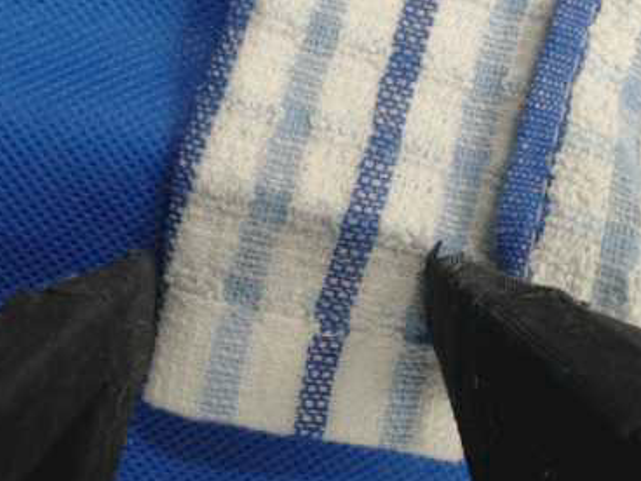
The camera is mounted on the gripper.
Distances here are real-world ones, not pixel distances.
Between the point at (128, 67) and the point at (479, 175), the distance is 5.5 cm.
The depth of the point at (74, 105) is 15.7 cm.
The segment joining the point at (394, 474) and the point at (246, 112) has a length of 6.0 cm.
The point at (394, 365) has a depth from the camera of 16.9 cm.
